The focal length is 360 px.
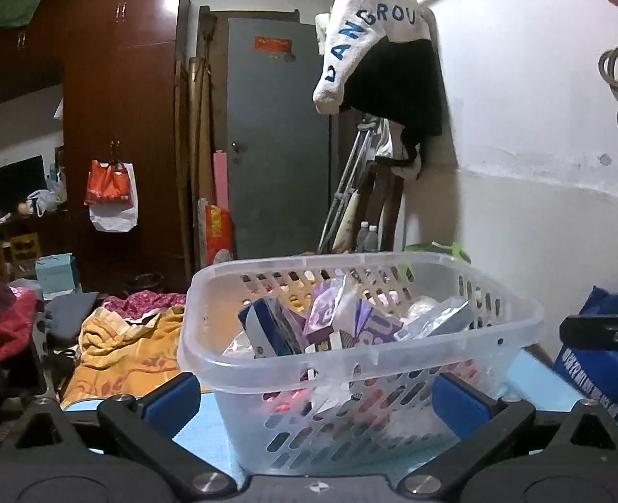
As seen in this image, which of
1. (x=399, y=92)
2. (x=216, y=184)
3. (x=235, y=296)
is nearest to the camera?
(x=235, y=296)

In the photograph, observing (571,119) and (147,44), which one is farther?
(147,44)

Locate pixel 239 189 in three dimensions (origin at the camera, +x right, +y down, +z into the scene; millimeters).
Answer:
(-499, -451, 2540)

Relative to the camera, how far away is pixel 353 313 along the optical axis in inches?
12.55

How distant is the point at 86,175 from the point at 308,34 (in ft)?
6.007

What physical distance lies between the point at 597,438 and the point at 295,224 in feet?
8.722

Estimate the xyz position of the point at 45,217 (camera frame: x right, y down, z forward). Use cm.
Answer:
(-179.9, -29.3, 196.3)

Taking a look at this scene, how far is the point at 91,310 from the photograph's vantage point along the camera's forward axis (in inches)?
44.84

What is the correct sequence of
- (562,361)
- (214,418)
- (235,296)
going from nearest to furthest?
(214,418)
(235,296)
(562,361)

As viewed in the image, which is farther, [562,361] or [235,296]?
[562,361]

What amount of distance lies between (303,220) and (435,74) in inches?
65.93

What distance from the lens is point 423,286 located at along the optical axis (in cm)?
40.5

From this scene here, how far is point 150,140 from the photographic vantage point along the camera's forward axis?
6.601 feet

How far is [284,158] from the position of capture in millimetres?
2570

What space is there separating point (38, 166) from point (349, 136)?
92.30 inches

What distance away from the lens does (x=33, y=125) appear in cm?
216.0

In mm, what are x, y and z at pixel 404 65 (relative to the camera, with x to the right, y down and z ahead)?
(337, -679, 1141)

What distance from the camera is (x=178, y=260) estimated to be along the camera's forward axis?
2235mm

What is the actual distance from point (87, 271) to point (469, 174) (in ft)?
7.452

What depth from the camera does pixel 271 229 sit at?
104.64 inches

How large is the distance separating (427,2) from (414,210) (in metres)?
0.919

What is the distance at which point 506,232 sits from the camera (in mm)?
943

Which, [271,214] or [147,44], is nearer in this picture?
[147,44]
